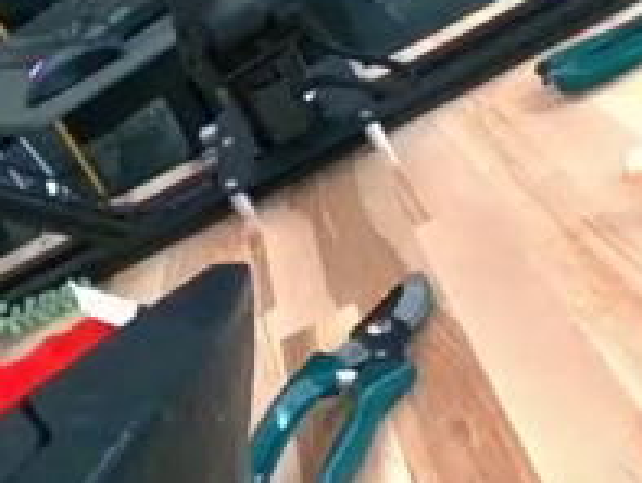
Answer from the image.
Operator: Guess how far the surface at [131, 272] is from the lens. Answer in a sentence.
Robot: Relative to the camera, the surface at [131, 272] sits at a depth of 77.5 centimetres.
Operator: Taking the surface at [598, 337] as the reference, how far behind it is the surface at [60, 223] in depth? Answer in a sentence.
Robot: The distance from the camera to the surface at [60, 223] minus the distance to the surface at [598, 337] comes out to 34.2 centimetres.
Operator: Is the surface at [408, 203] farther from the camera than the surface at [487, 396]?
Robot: yes
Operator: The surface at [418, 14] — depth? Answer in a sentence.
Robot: The distance from the camera to the surface at [418, 14] comes out to 388.8 centimetres.
